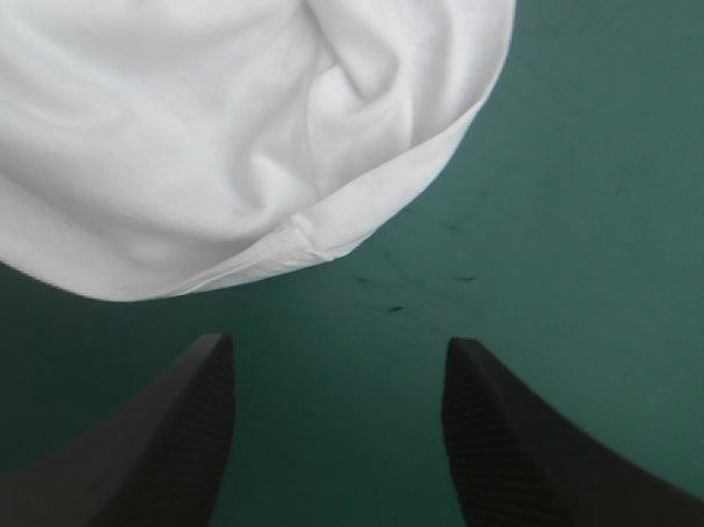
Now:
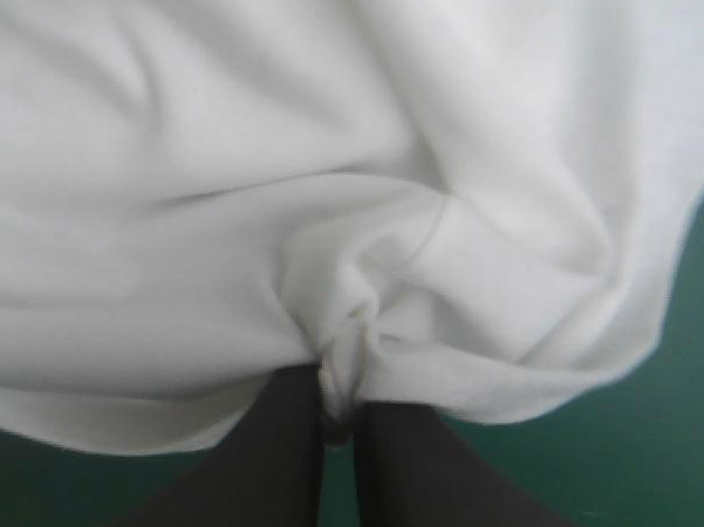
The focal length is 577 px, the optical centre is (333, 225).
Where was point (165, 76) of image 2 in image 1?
out of view
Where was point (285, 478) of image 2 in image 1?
on the gripper
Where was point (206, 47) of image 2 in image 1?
out of view
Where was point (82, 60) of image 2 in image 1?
out of view
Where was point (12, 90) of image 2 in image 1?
out of view
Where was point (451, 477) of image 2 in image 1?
on the gripper
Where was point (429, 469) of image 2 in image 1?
on the gripper
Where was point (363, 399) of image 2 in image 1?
on the gripper
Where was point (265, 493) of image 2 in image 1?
on the gripper
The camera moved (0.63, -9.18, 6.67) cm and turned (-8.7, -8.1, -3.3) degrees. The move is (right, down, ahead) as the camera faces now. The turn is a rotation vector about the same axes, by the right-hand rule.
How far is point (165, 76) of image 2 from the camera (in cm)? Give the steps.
In image 1: out of view, so can't triangulate
Depth by eye ≈ 9.6 cm
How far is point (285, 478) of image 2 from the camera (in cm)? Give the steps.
In image 1: it moves with the camera, so can't triangulate
Depth by eye ≈ 7.0 cm
